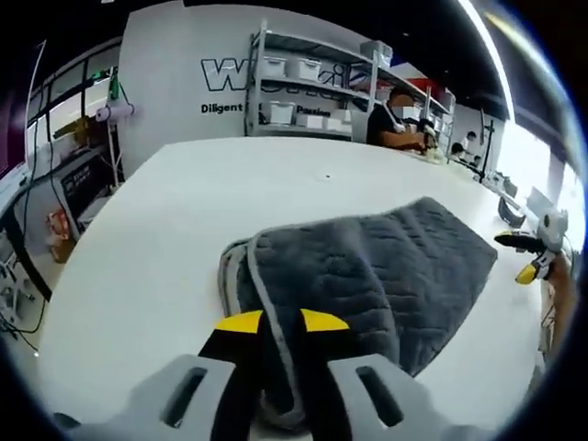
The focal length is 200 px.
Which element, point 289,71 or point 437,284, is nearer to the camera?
point 437,284

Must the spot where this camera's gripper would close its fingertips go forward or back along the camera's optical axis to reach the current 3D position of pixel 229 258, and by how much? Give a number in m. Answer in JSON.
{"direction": "forward", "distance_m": 0.033}

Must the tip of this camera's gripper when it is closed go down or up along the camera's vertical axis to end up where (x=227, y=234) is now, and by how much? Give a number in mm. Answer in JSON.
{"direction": "up", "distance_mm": 36}

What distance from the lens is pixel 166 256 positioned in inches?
7.12

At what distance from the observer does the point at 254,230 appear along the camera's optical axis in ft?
0.775

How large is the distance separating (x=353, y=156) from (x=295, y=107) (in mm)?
2178

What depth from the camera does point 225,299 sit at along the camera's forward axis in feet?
0.439

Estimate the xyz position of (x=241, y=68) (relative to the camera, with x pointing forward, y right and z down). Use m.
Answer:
(1.814, -0.588, -1.931)

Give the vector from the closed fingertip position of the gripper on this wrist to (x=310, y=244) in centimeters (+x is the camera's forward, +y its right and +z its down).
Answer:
(4.0, 2.2, -3.1)

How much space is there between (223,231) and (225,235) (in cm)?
1.0

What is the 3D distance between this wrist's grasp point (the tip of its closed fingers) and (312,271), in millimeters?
29

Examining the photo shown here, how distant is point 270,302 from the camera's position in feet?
0.388

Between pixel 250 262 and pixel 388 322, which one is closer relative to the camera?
pixel 388 322

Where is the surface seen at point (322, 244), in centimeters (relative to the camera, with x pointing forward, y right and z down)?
(16.5, 2.9, 1.9)

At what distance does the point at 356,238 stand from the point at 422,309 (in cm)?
9.1

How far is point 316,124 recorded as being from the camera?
2098mm

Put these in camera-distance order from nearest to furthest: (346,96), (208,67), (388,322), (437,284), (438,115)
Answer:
(388,322) < (437,284) < (208,67) < (346,96) < (438,115)

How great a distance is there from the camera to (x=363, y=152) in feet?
2.669

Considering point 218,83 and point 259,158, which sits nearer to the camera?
point 259,158

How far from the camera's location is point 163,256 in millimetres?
179

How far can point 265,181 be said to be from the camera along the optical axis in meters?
0.374

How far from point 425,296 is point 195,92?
263.5 centimetres

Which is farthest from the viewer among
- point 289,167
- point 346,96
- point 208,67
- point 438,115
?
point 438,115

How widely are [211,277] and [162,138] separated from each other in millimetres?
2488

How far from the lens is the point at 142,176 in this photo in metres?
0.380

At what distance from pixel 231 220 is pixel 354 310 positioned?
0.196 meters

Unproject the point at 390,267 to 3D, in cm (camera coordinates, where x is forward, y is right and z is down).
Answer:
(14.6, 8.7, 3.9)
